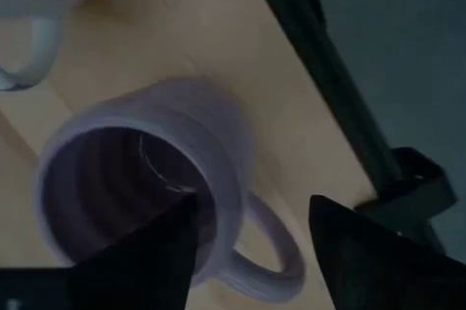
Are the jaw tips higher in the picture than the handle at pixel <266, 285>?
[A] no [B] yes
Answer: B
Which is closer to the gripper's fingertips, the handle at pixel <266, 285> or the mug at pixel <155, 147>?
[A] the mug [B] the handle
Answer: B
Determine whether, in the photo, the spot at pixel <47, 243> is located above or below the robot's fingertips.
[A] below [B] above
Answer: A
